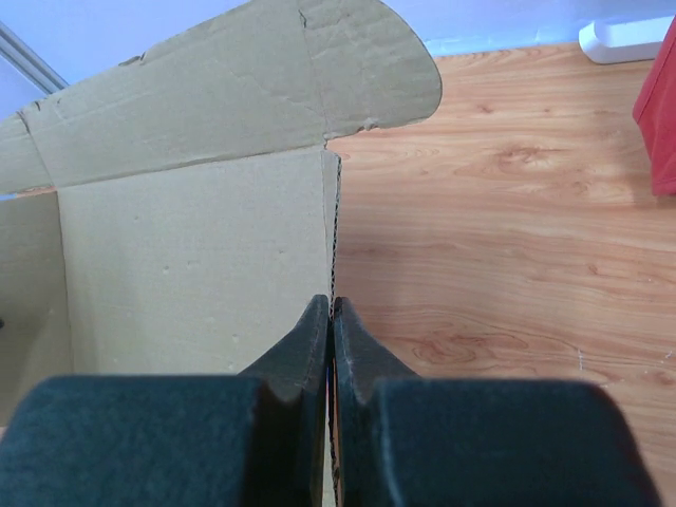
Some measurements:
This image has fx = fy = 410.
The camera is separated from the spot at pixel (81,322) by 30.6 cm.
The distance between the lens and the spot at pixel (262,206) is 19.6 cm.
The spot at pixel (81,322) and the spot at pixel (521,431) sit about 34.4 cm from each other.
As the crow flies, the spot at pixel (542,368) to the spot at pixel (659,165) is 16.1 cm.
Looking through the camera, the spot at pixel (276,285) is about 19.8 cm away.
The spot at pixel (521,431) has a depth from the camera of 3.1 cm.
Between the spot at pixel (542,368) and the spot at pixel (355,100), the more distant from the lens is the spot at pixel (542,368).
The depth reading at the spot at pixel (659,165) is 27.9 cm.
